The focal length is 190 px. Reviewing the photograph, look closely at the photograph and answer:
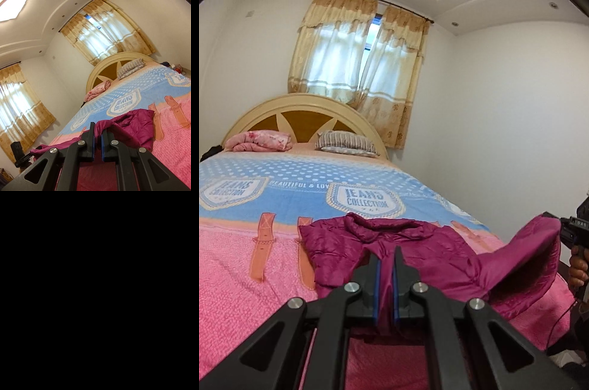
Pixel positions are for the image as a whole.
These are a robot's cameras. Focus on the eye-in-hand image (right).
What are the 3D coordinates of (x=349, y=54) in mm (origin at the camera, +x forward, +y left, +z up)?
(1539, 460, 1562)

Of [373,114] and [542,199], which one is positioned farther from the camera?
[373,114]

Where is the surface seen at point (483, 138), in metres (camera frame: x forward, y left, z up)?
(1.621, -0.890, 0.576)

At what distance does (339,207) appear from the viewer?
2.118ft

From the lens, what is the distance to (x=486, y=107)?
151.7 centimetres

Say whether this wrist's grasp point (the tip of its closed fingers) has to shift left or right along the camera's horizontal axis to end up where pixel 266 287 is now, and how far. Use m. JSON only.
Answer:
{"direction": "left", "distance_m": 0.231}

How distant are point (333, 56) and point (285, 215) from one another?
1.901 meters

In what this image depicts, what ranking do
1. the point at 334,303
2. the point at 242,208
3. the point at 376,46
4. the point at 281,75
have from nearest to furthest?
the point at 334,303 < the point at 242,208 < the point at 281,75 < the point at 376,46

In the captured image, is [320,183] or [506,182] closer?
[320,183]

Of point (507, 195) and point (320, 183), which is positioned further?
point (507, 195)

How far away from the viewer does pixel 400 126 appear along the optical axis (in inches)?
82.52

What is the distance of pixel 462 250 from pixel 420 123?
2049mm

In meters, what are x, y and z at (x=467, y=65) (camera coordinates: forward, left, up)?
(1.615, -0.870, 1.515)

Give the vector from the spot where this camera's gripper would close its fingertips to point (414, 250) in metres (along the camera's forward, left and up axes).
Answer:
(0.334, -0.061, -0.104)

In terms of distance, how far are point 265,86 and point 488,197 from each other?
259.0cm

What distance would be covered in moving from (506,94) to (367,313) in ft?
6.188

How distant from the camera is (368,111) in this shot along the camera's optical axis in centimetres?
192.4

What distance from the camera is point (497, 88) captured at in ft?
4.411

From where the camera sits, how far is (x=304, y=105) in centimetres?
157.0

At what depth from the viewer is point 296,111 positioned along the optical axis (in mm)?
1558

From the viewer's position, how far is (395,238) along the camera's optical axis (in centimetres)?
50.9

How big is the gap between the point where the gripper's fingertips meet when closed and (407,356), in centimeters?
21.3

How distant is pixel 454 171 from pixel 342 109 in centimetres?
143.0

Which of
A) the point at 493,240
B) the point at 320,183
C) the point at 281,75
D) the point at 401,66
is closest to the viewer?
the point at 493,240

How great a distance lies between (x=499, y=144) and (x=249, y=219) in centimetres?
182.6

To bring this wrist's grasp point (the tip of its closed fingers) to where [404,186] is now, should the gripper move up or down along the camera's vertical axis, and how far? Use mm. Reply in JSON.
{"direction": "up", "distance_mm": 92}

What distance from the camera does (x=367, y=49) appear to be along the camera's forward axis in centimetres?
159.1
